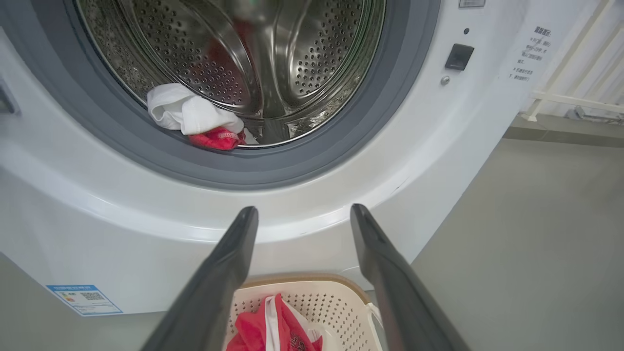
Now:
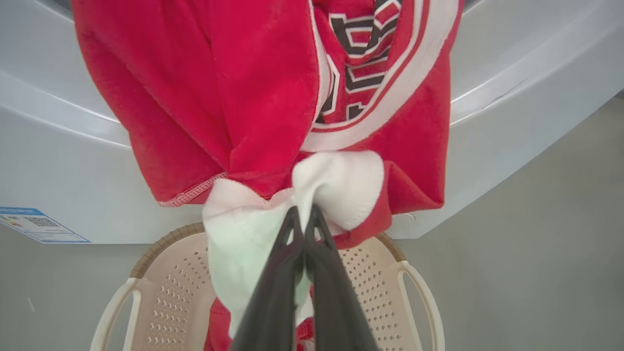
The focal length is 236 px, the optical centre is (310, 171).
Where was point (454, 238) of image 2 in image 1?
[450, 282]
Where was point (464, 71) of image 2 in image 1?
[396, 164]
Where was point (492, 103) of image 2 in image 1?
[418, 178]
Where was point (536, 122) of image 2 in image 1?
[455, 184]
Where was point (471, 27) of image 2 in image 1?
[390, 143]
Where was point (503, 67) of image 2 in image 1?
[416, 159]
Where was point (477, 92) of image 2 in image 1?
[406, 174]
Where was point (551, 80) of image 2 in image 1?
[448, 162]
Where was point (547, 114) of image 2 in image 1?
[459, 178]
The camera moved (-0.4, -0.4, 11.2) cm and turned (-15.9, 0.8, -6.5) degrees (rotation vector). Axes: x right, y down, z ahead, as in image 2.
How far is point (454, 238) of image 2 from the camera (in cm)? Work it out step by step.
Same point in image 1: (450, 282)
Lens distortion: small
With the camera's turn undone = (450, 282) rotated by (15.9, -0.8, 6.5) degrees = (425, 222)
Disparity in x = 425 - 454 = -29 px
Pixels from centre = 425 - 310 = 115 px
Depth = (focal length * move right - pixels from centre * move ahead) / disparity = (236 * (-0.4) - 115 * 11.2) / (-29) = (-94.4 - 1288) / (-29) = -1382.4 / (-29) = 47.7 cm
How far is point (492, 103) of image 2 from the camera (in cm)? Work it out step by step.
Same point in image 1: (418, 178)
Lens distortion: small
With the camera's turn undone = (418, 178) rotated by (15.9, -0.8, 6.5) degrees = (419, 124)
Disparity in x = 419 - 492 = -73 px
Pixels from centre = 419 - 310 = 109 px
Depth = (focal length * move right - pixels from centre * move ahead) / disparity = (236 * (-0.4) - 109 * 11.2) / (-73) = (-94.4 - 1220.8) / (-73) = -1315.2 / (-73) = 18.0 cm
